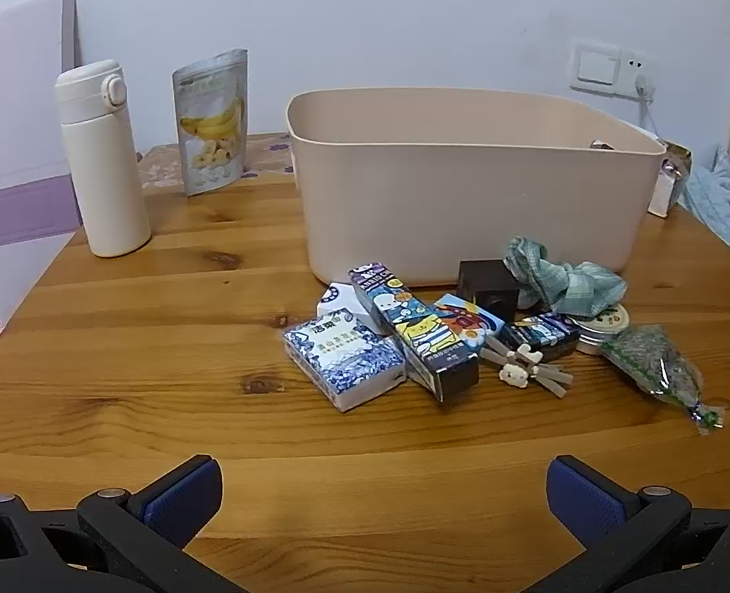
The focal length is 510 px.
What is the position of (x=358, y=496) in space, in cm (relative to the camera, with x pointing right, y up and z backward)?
(-0.3, -9.7, -23.1)

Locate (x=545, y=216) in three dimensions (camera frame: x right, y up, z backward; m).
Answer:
(0.128, 0.059, -0.342)

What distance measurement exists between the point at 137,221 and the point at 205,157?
13.5cm

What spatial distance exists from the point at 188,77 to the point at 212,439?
15.56 inches

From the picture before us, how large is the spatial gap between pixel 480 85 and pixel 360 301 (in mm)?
560

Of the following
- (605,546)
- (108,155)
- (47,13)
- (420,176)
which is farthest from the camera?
(47,13)

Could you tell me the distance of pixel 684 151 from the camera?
0.558 metres

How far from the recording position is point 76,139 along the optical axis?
370 mm

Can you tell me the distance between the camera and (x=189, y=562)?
0.226ft

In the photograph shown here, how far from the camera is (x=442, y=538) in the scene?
0.211 m

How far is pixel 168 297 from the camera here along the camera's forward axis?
1.246 ft

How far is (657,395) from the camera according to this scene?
0.264 m

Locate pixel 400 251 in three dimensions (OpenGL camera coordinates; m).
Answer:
(0.025, 0.031, -0.348)

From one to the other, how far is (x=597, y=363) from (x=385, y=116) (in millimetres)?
313

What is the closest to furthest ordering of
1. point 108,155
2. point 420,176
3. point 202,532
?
point 202,532 < point 420,176 < point 108,155

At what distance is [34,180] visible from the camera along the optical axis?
645 mm

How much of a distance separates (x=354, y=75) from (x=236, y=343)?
54.2 centimetres

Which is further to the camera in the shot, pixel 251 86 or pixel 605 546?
pixel 251 86

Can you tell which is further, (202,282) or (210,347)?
(202,282)

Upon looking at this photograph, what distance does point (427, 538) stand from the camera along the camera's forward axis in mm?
211

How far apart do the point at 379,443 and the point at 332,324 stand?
83 millimetres

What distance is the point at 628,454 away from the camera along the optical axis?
0.805 feet

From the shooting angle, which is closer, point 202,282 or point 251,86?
point 202,282
